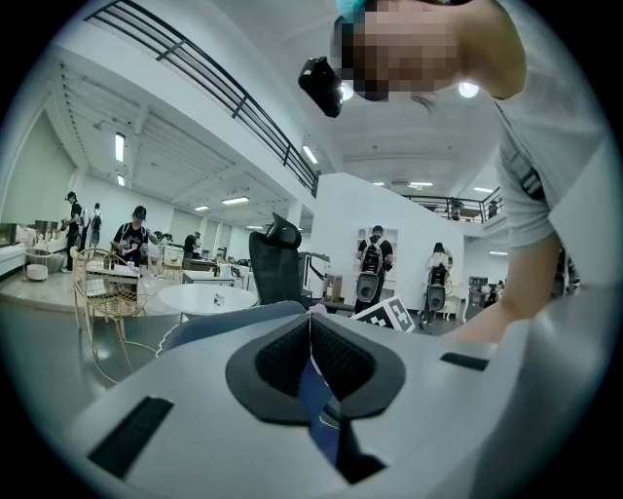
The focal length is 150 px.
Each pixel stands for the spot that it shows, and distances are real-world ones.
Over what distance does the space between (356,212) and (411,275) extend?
197.8cm

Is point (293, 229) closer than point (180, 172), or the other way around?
point (293, 229)

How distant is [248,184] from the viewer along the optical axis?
10.834ft

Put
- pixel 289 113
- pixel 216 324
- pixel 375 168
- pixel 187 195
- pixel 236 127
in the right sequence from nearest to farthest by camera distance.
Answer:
pixel 216 324, pixel 236 127, pixel 289 113, pixel 187 195, pixel 375 168

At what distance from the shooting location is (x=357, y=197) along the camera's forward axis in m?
3.660

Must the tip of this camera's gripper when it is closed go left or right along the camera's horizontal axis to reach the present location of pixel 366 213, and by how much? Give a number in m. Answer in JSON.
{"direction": "right", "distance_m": 1.404}

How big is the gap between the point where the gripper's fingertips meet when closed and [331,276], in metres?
3.007

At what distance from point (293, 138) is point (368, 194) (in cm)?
248.1

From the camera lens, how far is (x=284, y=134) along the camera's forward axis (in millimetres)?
2838

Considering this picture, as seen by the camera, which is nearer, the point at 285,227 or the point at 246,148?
the point at 285,227

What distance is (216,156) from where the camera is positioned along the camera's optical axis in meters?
2.192

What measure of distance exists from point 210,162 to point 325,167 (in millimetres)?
4714

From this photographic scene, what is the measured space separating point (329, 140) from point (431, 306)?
5.784 m

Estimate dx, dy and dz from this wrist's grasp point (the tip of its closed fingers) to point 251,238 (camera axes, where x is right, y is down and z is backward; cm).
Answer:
(-25.3, -8.2, -48.3)

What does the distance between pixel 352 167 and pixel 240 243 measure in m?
6.385

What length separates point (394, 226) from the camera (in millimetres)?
3155

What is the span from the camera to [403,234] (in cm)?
305.5

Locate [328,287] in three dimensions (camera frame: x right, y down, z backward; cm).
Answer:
(38.9, 87.4, -296.5)

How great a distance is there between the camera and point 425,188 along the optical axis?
6.660 meters

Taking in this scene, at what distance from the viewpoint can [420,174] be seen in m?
5.871

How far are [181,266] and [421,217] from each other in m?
6.435

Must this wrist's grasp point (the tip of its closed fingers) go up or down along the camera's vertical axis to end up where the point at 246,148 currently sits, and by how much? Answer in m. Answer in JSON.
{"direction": "up", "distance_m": 1.537}

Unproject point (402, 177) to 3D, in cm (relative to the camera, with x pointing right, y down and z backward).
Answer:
(482.3, -350.3, -649.1)

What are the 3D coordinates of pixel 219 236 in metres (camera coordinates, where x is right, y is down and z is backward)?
(-3.609, -0.350, -5.313)

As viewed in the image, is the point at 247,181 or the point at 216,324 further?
the point at 247,181

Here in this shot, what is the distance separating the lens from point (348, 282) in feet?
10.866

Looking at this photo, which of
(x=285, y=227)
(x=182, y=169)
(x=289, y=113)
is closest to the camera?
(x=285, y=227)
